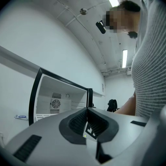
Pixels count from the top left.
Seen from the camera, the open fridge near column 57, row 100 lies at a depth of 0.41 m.
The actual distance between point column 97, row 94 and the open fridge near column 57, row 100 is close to 2.17 m.
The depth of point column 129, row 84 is 2.50 m.
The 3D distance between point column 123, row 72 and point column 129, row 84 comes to 0.99 m.
